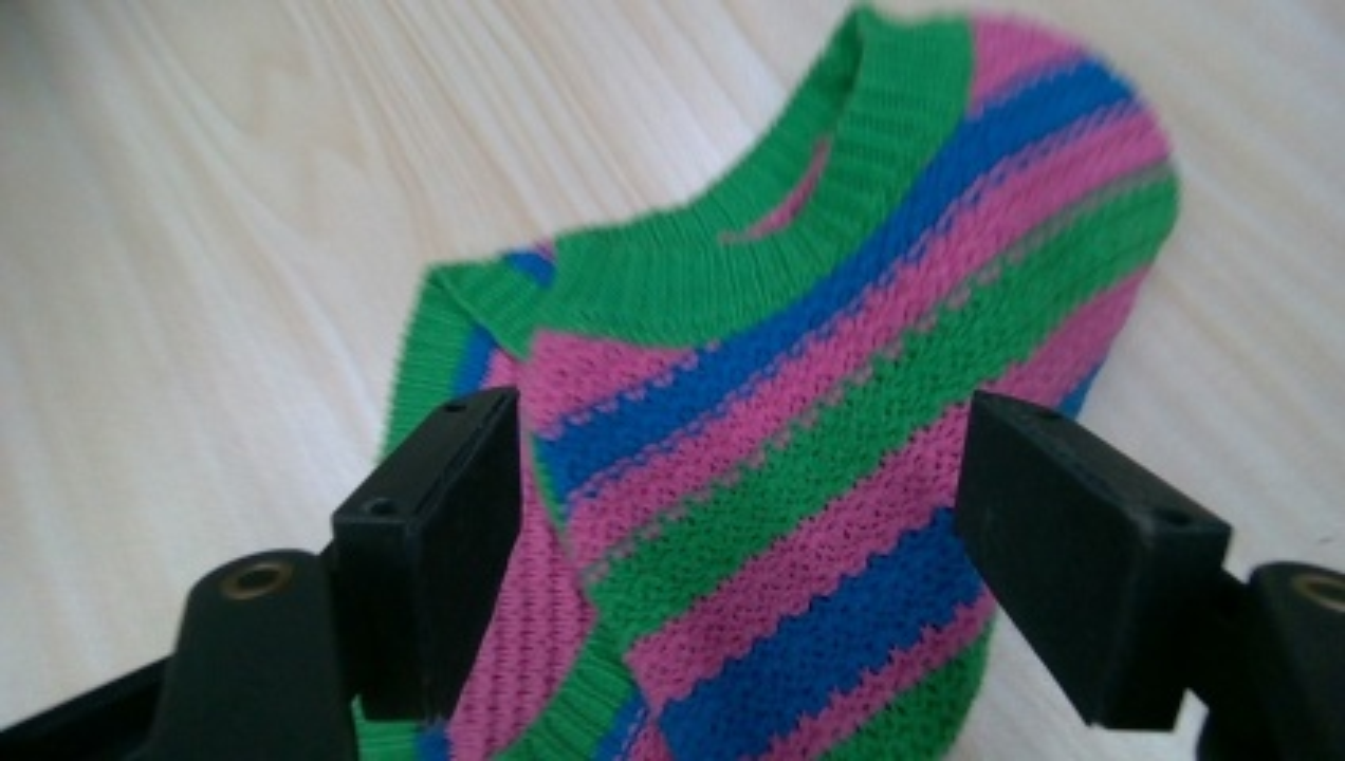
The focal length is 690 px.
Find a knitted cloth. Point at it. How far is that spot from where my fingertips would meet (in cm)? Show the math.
Where the fingertips would meet: at (725, 420), depth ≈ 11.2 cm
Knitted cloth: at (750, 340), depth ≈ 15.2 cm
Ahead = object depth - fingertip depth = 15.2 - 11.2 = 4.0 cm
Right of the fingertips ≈ 0.9 cm
Down from the fingertips ≈ -1.5 cm
Distance = √(ahead² + right² + down²) = √(4.0² + 0.9² + (-1.5)²) = 4.4 cm
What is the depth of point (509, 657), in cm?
15.3
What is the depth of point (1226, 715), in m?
0.060
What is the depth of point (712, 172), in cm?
18.6
